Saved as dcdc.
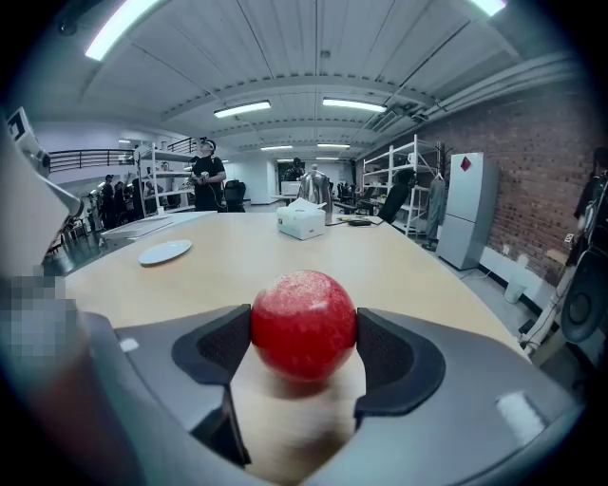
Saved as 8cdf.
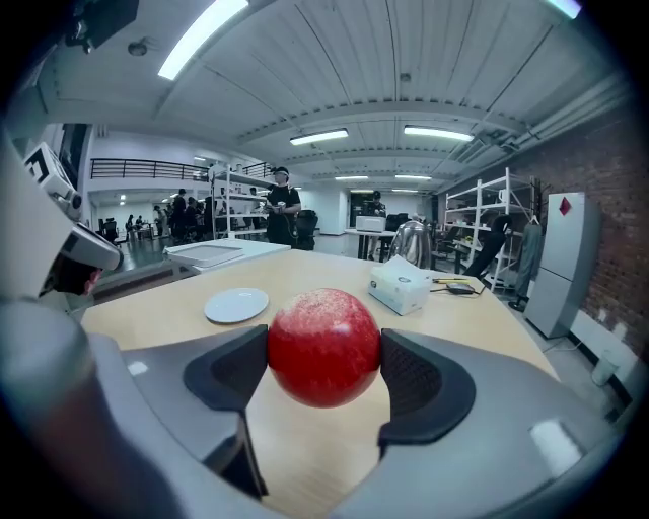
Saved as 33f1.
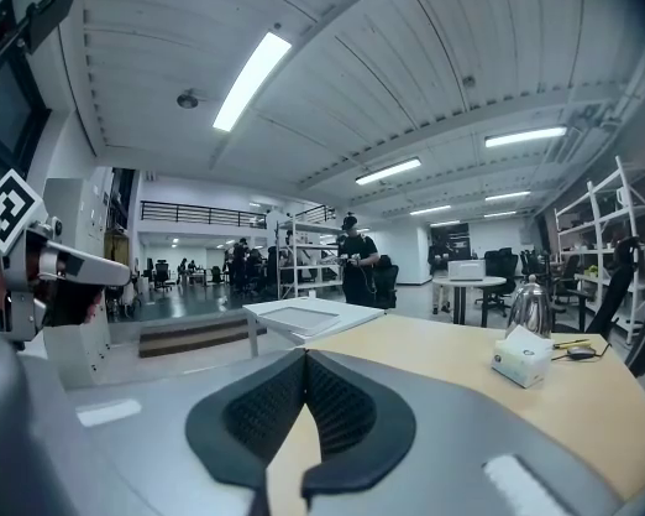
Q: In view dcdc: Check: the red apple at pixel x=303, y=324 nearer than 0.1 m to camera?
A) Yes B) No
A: A) Yes
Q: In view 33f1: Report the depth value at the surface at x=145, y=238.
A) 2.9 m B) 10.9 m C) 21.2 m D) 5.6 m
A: D) 5.6 m
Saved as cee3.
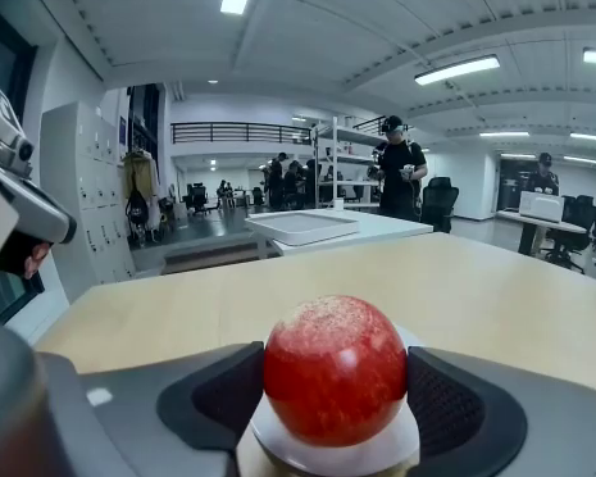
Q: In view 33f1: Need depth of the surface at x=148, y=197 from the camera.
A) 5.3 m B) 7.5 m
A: A) 5.3 m
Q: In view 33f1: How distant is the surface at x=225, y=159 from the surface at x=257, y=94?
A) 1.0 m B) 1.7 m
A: B) 1.7 m
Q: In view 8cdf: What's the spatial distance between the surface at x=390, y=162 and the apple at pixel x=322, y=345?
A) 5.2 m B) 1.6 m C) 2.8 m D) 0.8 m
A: A) 5.2 m
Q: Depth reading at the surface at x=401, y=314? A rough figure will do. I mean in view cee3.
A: 0.2 m.
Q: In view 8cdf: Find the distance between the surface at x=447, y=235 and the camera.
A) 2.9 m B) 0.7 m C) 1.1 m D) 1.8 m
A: A) 2.9 m
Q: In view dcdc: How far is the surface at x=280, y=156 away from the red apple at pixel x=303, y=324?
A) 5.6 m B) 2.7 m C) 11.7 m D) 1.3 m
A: A) 5.6 m
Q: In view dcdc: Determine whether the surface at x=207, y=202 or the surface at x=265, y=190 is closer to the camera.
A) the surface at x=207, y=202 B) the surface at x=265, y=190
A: A) the surface at x=207, y=202
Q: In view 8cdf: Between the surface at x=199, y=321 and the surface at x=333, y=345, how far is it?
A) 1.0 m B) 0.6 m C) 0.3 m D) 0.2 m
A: C) 0.3 m
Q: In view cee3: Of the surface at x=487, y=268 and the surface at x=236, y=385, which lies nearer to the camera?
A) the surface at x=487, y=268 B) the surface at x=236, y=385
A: B) the surface at x=236, y=385
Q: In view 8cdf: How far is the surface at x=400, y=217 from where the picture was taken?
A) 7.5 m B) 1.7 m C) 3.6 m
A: C) 3.6 m
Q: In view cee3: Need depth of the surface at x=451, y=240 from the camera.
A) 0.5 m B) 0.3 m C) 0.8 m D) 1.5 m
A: A) 0.5 m
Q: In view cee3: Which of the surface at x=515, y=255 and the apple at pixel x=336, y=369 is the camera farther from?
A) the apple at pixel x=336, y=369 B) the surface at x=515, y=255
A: B) the surface at x=515, y=255
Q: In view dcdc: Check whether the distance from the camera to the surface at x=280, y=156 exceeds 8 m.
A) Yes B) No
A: B) No
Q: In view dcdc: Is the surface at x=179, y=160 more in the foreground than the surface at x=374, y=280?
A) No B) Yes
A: A) No
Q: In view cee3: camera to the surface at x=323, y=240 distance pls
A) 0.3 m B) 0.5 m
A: B) 0.5 m
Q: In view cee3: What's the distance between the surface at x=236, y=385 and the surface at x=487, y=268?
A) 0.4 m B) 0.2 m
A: A) 0.4 m
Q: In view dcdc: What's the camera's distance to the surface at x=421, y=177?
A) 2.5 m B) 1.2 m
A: A) 2.5 m
